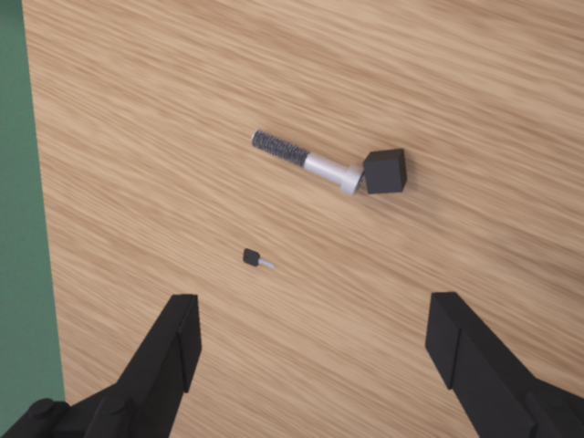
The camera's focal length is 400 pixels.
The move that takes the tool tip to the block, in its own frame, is 82 millimetres right, 5 millimetres up and 235 millimetres forward.
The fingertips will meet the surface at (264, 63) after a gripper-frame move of 30 millimetres left, 101 millimetres up and 303 millimetres forward.
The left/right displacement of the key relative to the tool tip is 50 millimetres left.
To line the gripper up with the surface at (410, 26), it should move 95 millimetres right and 126 millimetres up.
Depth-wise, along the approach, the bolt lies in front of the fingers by 273 millimetres.
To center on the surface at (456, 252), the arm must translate right.
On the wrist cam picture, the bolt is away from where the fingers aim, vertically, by 8 millimetres up.
